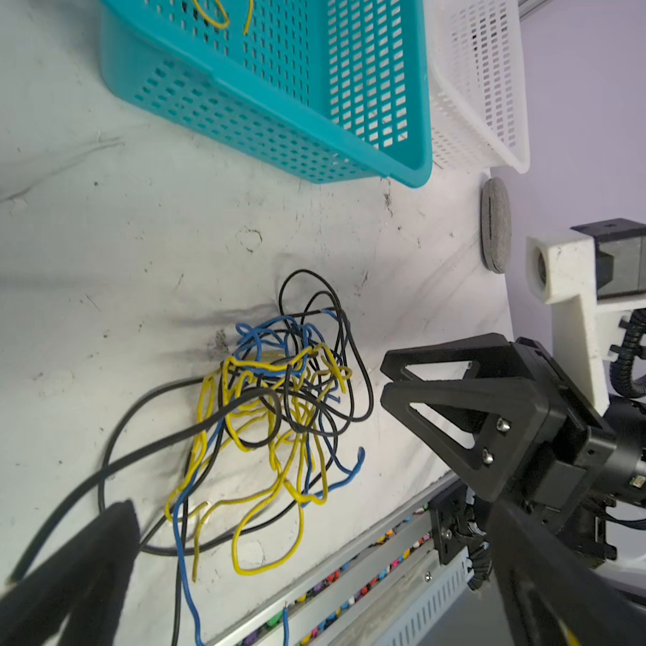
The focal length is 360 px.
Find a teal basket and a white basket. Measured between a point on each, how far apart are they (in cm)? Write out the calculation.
Teal basket: at (310, 92), depth ≈ 36.7 cm
White basket: at (475, 59), depth ≈ 56.0 cm
Offset across the image ≈ 29.8 cm
Depth offset = 56.0 − 36.7 = 19.3 cm
Distance = √(offset across the image² + depth offset²) = √(29.8² + 19.3²) = 35.5 cm
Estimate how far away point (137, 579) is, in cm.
21.9
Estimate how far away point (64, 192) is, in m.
0.216
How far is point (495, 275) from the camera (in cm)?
64.5
